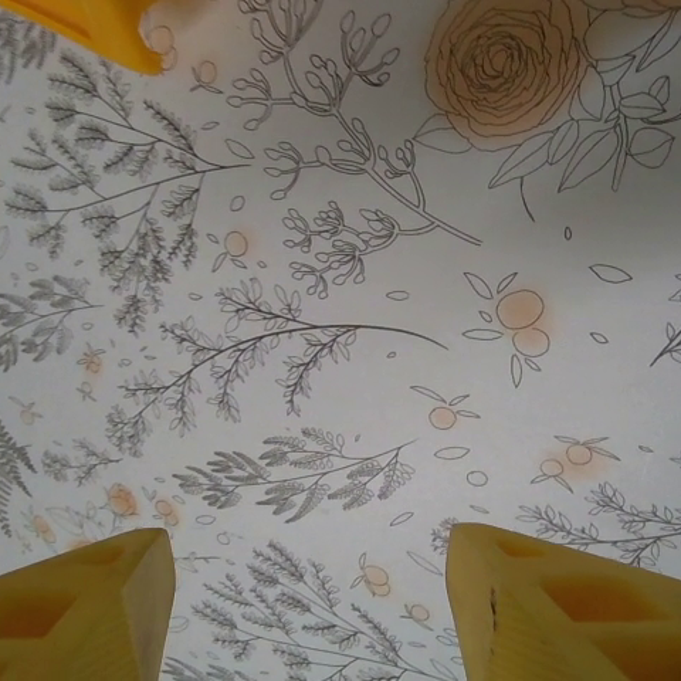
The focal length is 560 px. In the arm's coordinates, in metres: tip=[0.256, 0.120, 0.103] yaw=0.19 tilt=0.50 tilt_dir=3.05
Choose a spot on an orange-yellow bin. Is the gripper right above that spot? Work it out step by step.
Orange-yellow bin: pixel (95, 30)
Going straight down, the gripper lands at: (446, 373)
Error right in the picture: about -0.087 m
Error up in the picture: about 0.097 m
Picture right, in the arm's axes = (cos(yaw), sin(yaw)) = (cos(0.19), sin(0.19)) = (0.982, 0.189)
Picture up, in the arm's axes = (-sin(yaw), cos(yaw)) = (-0.189, 0.982)
Move = error right * picture right + error up * picture up = -0.087 * (0.982, 0.189) + 0.097 * (-0.189, 0.982) = (-0.104, 0.079) m
New position = tip + move = (0.256, 0.120) + (-0.104, 0.079) = (0.152, 0.199) m
Length of the move = sqrt((-0.104)^2 + 0.079^2) = 0.131 m
Lined up (within 0.02 m)? 0.131 >= 0.02, so no
